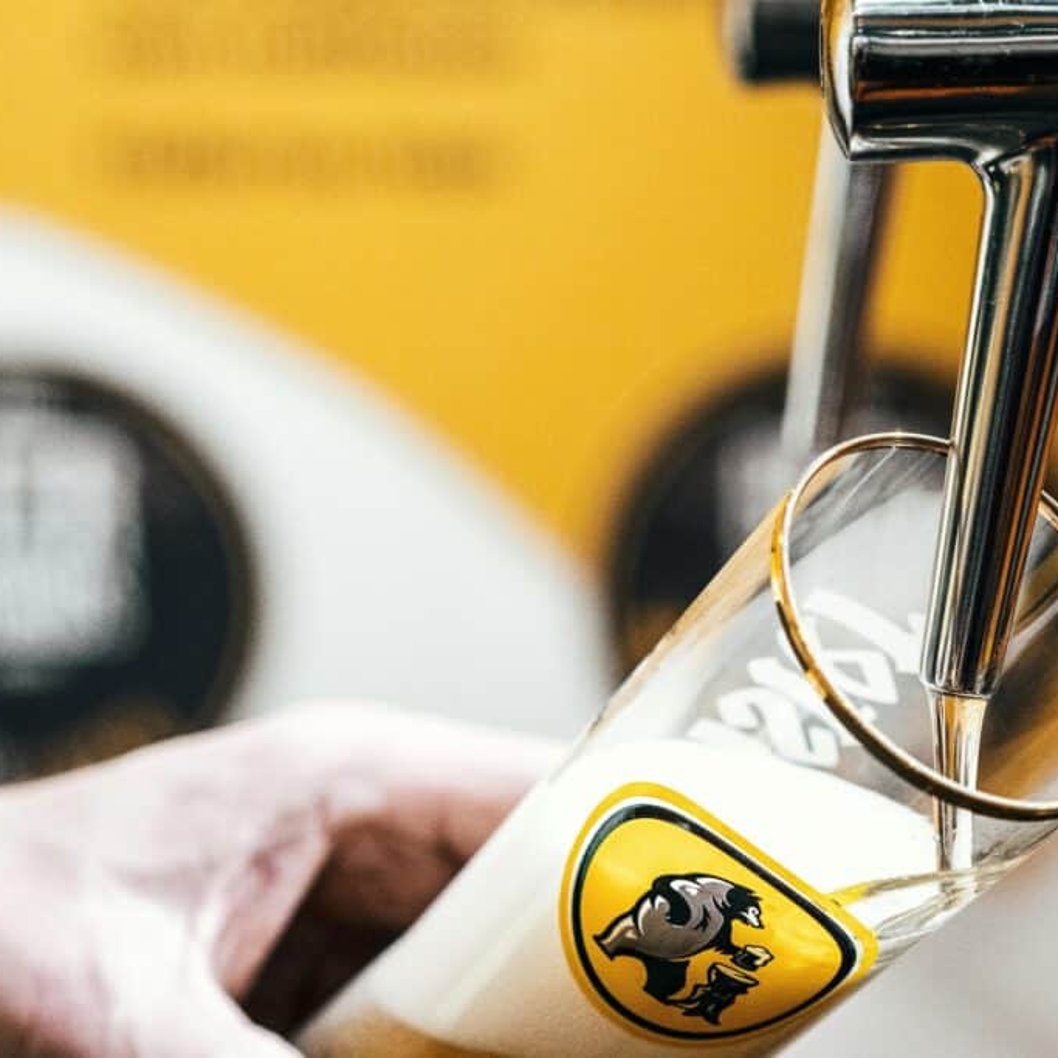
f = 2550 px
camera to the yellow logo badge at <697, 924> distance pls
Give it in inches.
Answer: approx. 15in
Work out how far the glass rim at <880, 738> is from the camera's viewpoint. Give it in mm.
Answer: approx. 344mm
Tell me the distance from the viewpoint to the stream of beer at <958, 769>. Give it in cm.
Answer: approx. 35cm
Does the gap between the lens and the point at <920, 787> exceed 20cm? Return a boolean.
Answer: true
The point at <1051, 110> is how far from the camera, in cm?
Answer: approx. 30cm
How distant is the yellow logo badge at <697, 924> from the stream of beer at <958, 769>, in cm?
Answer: approx. 5cm
